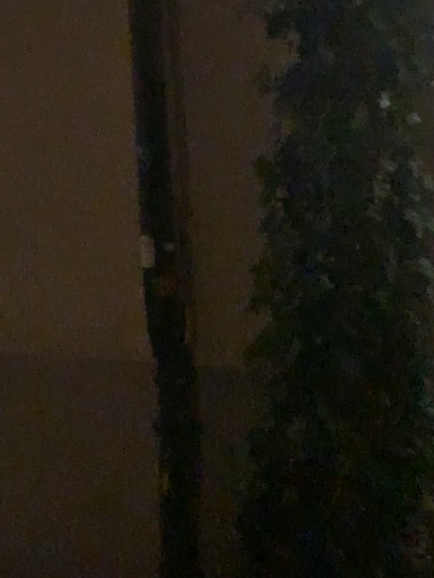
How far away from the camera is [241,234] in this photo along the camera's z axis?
2.81 meters

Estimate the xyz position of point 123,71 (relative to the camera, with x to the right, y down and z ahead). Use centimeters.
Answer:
(-28, -65, 287)

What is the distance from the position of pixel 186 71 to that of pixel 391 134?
822mm

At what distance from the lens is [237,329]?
287 centimetres

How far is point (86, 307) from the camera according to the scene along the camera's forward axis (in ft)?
10.0

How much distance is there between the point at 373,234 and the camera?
2214 millimetres

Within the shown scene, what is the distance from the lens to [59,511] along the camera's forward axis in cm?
319

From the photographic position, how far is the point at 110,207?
117 inches

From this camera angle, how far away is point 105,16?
288 cm

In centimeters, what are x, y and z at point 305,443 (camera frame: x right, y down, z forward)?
(20, 35, 225)

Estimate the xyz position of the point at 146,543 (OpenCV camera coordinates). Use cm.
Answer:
(-22, 79, 310)

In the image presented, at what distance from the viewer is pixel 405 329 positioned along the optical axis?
2.24 m

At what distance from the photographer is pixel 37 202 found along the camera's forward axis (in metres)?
3.05
